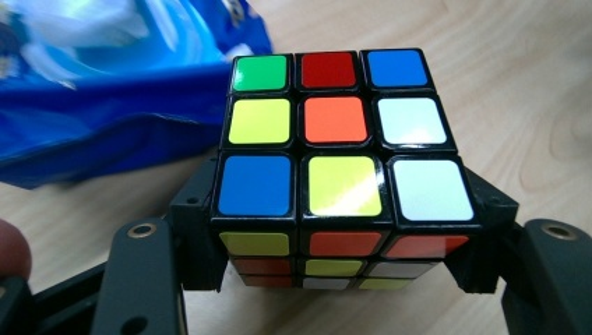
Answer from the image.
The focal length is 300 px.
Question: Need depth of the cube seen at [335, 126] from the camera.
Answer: The cube seen at [335, 126] lies at roughly 75 mm from the camera.

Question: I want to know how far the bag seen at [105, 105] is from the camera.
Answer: The distance between the lens and the bag seen at [105, 105] is 107 mm.

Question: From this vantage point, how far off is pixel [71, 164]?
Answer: Measured from the camera, pixel [71, 164] is 113 mm away.

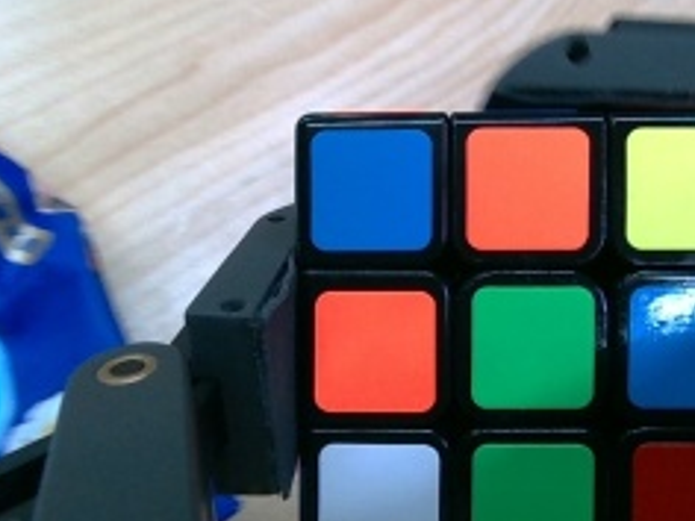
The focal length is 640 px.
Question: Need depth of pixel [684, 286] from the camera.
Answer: Pixel [684, 286] lies at roughly 75 mm from the camera.

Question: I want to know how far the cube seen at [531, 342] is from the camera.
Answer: The distance between the lens and the cube seen at [531, 342] is 79 mm.

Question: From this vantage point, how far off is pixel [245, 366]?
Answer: Measured from the camera, pixel [245, 366] is 74 mm away.

